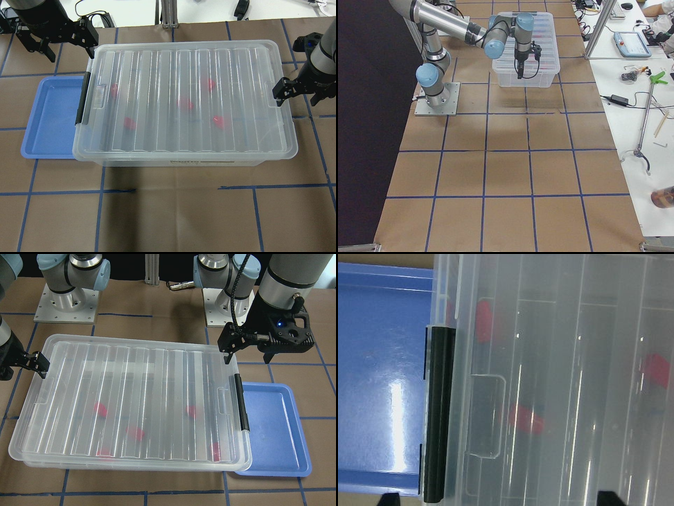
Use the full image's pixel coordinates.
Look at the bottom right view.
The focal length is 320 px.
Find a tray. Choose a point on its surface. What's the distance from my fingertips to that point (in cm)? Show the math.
Where the fingertips would meet: at (500, 494), depth: about 16.0 cm
Tray: at (356, 385), depth: about 49.0 cm
Ahead = object depth - fingertip depth = 49.0 - 16.0 = 33.0 cm
Right of the fingertips: about -19.6 cm
Down from the fingertips: about -4.7 cm
Total distance = sqrt(ahead^2 + right^2 + down^2) = sqrt(33.0^2 + (-19.6)^2 + (-4.7)^2) = 38.7 cm
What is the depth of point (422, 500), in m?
0.329
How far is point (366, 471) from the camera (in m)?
0.499
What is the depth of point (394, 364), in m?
0.489
